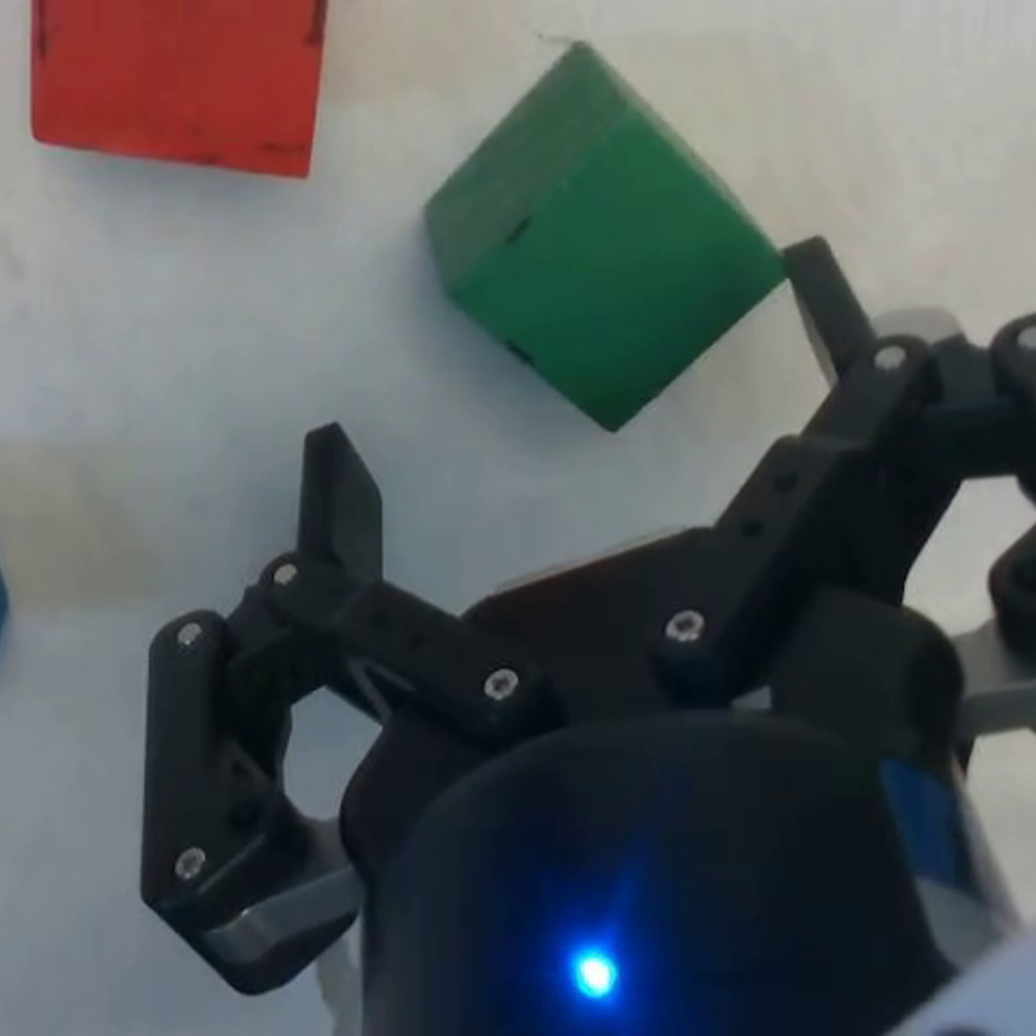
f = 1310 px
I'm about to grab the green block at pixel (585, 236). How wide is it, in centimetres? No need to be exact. 7
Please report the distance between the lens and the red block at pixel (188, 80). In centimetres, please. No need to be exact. 23
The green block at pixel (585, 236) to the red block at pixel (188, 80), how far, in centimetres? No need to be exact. 8
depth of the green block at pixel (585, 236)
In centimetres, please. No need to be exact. 25
